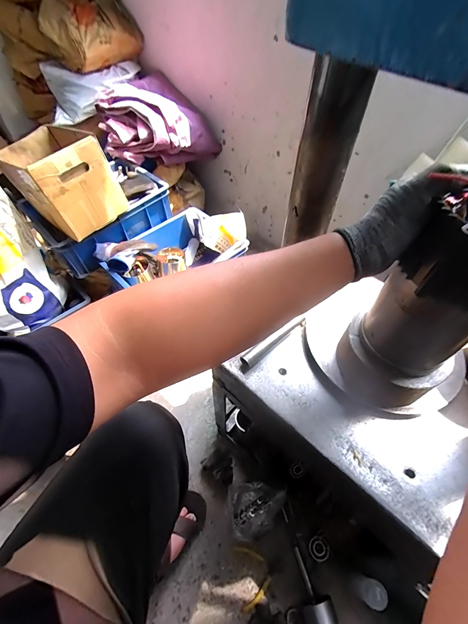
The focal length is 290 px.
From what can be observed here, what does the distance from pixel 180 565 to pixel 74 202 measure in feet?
3.069

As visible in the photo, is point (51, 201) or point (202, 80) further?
point (202, 80)

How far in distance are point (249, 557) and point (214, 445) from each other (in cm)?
26.7

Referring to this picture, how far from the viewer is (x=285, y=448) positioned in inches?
28.87

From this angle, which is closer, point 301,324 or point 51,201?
point 301,324

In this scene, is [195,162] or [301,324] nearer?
[301,324]

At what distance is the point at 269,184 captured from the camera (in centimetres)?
123.4

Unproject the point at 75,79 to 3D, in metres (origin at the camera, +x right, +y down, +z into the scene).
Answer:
(-0.615, -0.902, 1.137)

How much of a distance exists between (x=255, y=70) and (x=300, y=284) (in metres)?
1.039

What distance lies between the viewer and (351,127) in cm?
32.1

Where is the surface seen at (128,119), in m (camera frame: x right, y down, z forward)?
(-0.371, -0.677, 1.028)

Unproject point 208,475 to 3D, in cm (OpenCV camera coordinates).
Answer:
(-7.0, 44.1, 79.1)

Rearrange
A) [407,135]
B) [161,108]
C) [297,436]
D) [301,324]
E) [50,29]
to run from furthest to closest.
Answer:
[50,29]
[161,108]
[407,135]
[297,436]
[301,324]

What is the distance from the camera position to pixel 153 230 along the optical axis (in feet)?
3.350

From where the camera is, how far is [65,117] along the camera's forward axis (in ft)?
3.874

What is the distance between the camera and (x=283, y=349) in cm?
53.8

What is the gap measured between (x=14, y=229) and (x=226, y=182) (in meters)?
0.862

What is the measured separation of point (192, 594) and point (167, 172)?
1.286 m

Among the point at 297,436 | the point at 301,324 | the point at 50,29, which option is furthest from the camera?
the point at 50,29

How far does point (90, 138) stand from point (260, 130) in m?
0.639

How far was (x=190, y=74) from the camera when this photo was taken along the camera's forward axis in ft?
3.716

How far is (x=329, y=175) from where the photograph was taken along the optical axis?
1.182 feet

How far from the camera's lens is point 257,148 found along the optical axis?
1150mm
